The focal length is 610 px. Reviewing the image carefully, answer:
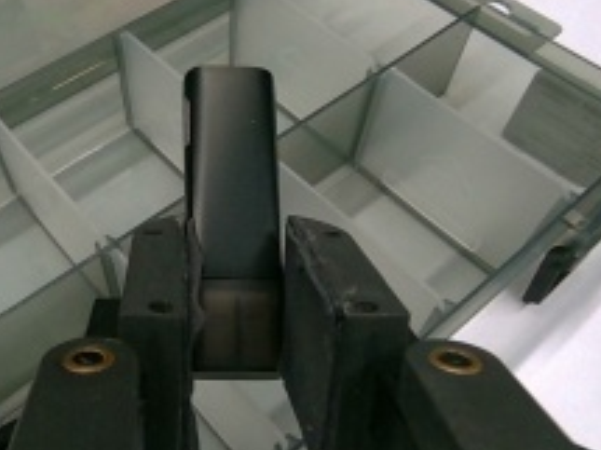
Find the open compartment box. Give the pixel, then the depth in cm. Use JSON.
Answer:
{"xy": [501, 60], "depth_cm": 21.5}

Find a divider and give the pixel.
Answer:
(37, 191)

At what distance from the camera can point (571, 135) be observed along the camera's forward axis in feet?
0.69

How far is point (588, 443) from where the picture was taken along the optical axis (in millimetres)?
171

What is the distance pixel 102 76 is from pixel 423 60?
0.10 metres

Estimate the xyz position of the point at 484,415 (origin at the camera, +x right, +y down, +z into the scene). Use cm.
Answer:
(1.9, 2.0, 6.6)

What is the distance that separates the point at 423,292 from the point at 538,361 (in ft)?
0.20

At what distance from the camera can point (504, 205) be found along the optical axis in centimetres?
18.1

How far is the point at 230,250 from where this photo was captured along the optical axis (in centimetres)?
9.7

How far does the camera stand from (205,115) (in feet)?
0.35

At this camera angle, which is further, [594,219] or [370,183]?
[370,183]

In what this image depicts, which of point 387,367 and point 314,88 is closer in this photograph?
point 387,367

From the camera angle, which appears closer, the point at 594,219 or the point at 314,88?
the point at 594,219

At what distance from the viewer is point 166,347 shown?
0.07 meters

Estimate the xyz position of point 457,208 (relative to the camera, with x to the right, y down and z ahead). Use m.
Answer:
(0.046, -0.005, 0.195)

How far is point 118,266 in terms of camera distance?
0.463ft

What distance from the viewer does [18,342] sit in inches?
5.38

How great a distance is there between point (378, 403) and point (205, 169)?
4.7 cm

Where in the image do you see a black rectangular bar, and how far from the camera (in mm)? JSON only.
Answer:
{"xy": [233, 177], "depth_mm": 101}
